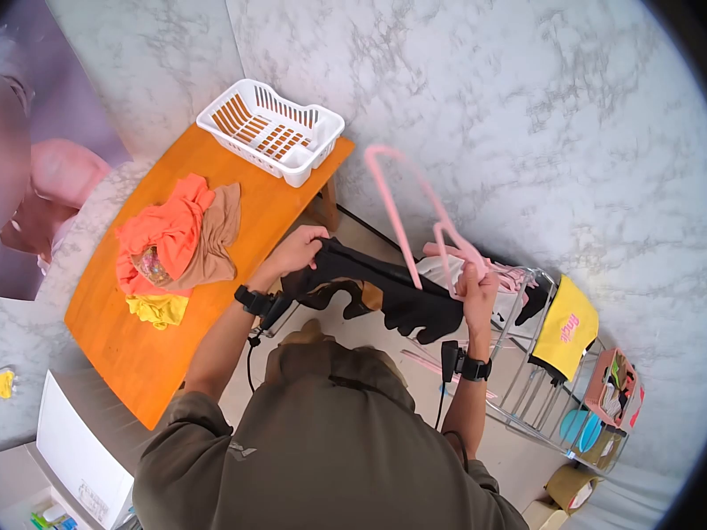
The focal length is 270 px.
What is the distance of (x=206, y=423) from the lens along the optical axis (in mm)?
238

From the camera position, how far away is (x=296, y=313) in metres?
1.394

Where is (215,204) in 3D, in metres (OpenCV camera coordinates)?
(-0.407, -0.185, 0.724)

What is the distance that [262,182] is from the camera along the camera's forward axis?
2.576 ft

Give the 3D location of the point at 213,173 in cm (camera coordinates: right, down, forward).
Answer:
(-44.8, -30.2, 76.5)

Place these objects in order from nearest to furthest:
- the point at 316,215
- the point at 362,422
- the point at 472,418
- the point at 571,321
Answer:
the point at 362,422
the point at 472,418
the point at 571,321
the point at 316,215

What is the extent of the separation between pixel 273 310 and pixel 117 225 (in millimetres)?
739

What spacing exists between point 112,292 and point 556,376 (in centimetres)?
149.3

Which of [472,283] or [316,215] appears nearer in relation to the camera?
[472,283]

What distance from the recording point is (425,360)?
754 mm

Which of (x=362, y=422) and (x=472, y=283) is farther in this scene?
(x=472, y=283)

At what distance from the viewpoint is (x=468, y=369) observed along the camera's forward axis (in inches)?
15.46

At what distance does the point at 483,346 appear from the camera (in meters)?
0.379

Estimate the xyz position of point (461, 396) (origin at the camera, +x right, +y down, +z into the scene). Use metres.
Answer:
(0.187, 0.219, 0.395)

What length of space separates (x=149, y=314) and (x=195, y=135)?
636 millimetres

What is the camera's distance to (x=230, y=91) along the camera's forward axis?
68.8 centimetres

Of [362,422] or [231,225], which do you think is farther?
[231,225]

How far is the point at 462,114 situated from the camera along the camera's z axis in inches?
22.81

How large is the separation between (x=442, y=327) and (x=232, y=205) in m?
0.658

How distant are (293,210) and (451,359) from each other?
60.6 centimetres

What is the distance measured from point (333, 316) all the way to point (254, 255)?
2.549ft

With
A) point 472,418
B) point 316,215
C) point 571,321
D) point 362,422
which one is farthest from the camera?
point 316,215

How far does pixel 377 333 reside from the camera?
1.403m
